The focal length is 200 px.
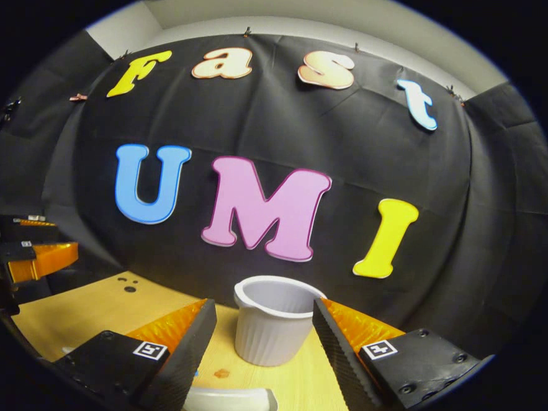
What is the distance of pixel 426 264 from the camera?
1.838 feet

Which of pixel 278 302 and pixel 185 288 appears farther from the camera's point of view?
pixel 185 288

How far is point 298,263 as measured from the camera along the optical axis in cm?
60.3

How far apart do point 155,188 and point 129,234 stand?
10.13 inches

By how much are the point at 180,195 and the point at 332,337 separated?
2.072ft

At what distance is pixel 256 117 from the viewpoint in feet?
1.849

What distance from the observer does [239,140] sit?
0.574 m

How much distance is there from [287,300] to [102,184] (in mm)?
901

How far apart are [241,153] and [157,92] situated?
494 mm

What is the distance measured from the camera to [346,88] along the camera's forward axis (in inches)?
21.36

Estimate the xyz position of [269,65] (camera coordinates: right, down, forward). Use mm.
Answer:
(-7, -580, 550)

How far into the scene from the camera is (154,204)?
607 mm

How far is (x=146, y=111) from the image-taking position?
575 millimetres

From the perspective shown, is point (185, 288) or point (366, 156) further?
point (185, 288)

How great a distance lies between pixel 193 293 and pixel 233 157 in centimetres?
59.2

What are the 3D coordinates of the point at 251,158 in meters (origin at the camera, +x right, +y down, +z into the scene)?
(-0.066, -0.162, 0.576)

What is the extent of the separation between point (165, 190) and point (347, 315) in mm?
660

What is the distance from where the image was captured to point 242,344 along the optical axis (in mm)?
382

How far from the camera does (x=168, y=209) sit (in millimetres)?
606

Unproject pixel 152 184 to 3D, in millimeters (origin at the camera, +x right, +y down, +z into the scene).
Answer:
(-428, -89, 604)
